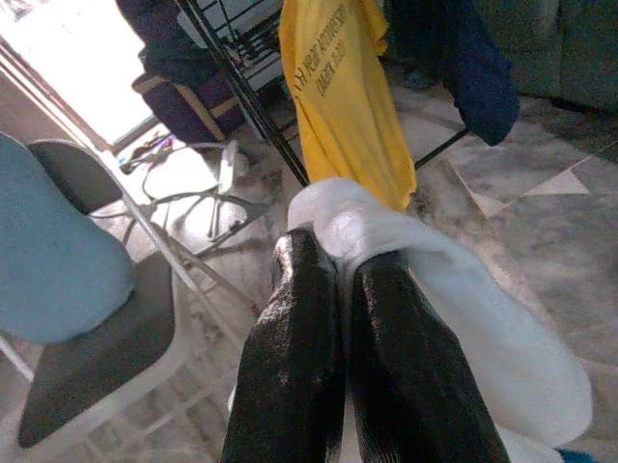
(1) Point [533, 188] is how far from the camera?
Solution: 40.6 inches.
(2) How far does the camera sit from point [598, 256]?
Solution: 33.7 inches.
(3) So how far away from us is point [520, 397] in this picture?
Solution: 4.1 inches.
(4) Camera-to-point [406, 251] range?
Solution: 3.3 inches.
(5) How far away does point [204, 403] sit from the point where this was shot?
Solution: 40.9 inches.
(6) From this vantage point, how far off is point [555, 373]?
Solution: 4.1 inches.
(7) Measure the straight-line distance from point [406, 251] to point [204, 403].
Solution: 43.5 inches.
